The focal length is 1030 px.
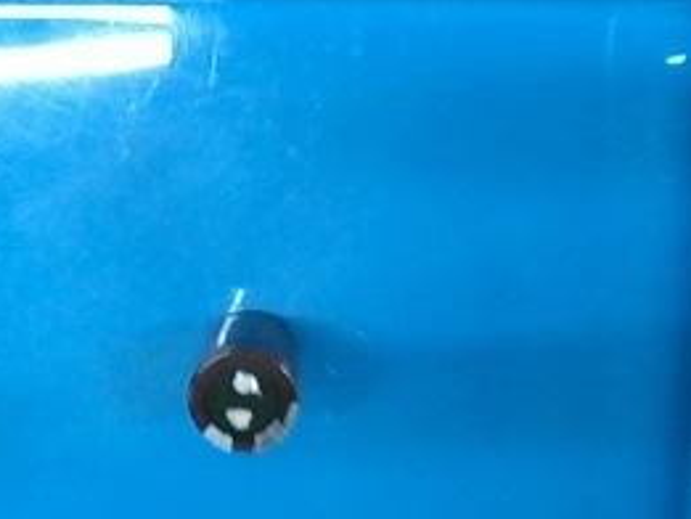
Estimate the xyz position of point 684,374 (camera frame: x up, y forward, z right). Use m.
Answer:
(-0.037, 0.335, 0.108)

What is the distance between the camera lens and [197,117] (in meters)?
0.313

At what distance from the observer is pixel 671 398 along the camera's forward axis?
33.6 cm

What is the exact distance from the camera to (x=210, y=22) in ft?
1.010

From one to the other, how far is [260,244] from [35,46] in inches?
3.61

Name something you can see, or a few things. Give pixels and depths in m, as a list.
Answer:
- capacitor (244, 395): 0.284 m

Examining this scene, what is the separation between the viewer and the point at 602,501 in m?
0.341

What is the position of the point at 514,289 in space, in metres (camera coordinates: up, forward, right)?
(-0.010, 0.327, 0.053)

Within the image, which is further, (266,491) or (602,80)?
(266,491)

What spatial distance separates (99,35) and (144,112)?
0.087 ft

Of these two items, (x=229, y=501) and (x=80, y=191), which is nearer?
(x=80, y=191)

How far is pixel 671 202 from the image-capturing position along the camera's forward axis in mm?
324

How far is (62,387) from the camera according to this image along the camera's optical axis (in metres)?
0.328

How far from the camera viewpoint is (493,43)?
0.313m

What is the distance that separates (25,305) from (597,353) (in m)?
0.183

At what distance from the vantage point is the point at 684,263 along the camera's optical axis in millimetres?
328

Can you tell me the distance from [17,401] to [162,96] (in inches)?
4.31
